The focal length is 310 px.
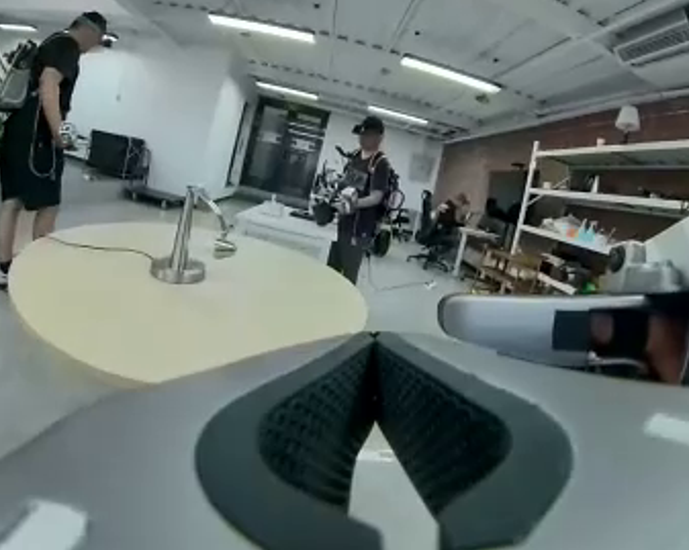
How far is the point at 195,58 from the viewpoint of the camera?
390.8 centimetres

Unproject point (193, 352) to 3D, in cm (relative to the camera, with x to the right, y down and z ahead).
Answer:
(-27.3, 15.0, 55.9)

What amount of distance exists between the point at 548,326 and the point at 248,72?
6.07m

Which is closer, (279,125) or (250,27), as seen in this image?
(250,27)

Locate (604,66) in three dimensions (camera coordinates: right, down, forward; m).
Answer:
(2.738, -2.001, 2.051)

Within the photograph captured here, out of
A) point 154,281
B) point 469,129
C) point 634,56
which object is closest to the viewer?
point 154,281

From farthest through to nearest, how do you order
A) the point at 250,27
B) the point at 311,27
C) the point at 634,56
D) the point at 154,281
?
1. the point at 311,27
2. the point at 250,27
3. the point at 634,56
4. the point at 154,281

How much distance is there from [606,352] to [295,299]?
835 mm

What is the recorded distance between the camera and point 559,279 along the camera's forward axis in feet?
8.49

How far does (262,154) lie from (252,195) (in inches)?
30.38

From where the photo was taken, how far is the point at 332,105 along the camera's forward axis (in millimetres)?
4839

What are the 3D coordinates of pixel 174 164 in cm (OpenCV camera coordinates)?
(-289.8, -170.2, 465.0)

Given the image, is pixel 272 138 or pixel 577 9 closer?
pixel 577 9

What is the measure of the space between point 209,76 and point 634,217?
235.41 inches

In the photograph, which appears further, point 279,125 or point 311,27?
point 279,125

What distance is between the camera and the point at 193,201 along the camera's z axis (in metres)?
0.78

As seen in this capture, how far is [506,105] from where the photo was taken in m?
3.98

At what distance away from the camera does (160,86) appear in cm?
405.8

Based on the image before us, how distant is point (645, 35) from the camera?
3.961 feet

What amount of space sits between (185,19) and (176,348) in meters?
4.79

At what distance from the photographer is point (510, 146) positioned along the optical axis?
4382 mm

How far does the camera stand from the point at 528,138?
3.95 metres

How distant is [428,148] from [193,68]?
13.743 ft
